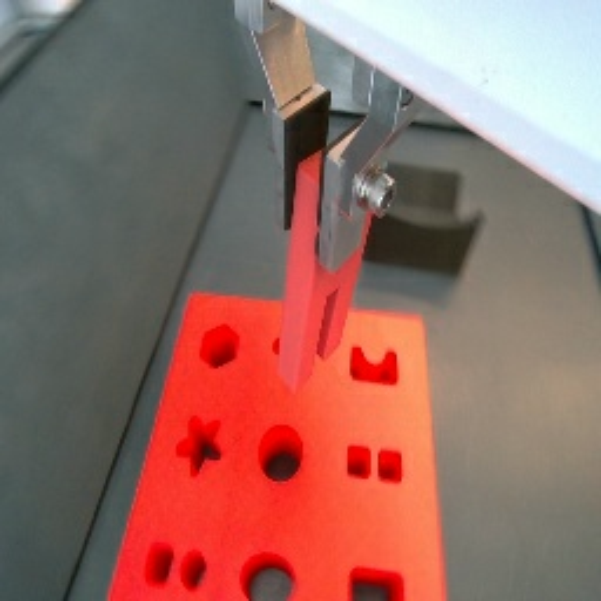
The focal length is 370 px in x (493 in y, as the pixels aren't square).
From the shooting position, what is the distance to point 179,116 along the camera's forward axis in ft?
1.599

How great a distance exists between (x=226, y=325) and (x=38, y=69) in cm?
27.1

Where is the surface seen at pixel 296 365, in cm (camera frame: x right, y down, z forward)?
(0.2, 2.4, 19.2)

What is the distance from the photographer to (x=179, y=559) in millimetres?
262

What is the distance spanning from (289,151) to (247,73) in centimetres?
53.4

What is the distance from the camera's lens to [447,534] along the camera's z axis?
1.025ft

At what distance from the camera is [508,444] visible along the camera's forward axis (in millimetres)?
347

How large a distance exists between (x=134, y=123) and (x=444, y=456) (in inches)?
17.12

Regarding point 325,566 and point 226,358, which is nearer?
point 325,566

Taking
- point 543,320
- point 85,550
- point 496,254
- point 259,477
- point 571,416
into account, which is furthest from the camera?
point 496,254

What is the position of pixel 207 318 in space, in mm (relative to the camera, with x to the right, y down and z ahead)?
(-83, 11, 357)

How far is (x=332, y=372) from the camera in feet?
1.078

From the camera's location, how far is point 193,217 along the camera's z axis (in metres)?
0.472

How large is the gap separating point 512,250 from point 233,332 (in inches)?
14.07

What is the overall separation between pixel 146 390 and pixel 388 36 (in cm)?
36.3

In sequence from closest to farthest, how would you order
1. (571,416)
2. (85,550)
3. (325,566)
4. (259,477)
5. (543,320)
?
1. (325,566)
2. (259,477)
3. (85,550)
4. (571,416)
5. (543,320)

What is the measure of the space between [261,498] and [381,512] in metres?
0.091

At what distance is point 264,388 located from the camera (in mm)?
323

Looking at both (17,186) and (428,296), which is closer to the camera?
(17,186)

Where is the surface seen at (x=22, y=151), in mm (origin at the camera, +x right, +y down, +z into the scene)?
(-251, -105, 336)

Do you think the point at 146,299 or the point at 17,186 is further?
the point at 146,299

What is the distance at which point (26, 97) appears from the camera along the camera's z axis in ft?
1.147

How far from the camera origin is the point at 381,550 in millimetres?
262
